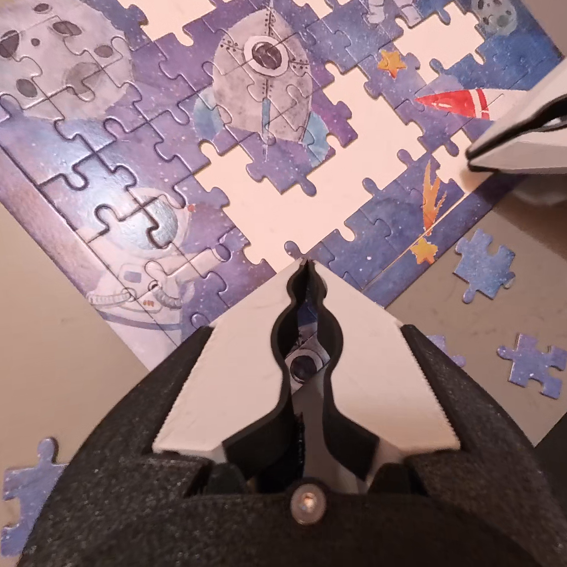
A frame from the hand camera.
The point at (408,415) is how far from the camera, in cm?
6.6
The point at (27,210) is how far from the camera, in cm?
15.0
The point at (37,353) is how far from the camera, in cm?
14.1
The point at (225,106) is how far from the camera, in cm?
16.6
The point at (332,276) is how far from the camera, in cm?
11.9
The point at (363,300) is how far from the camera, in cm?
10.5
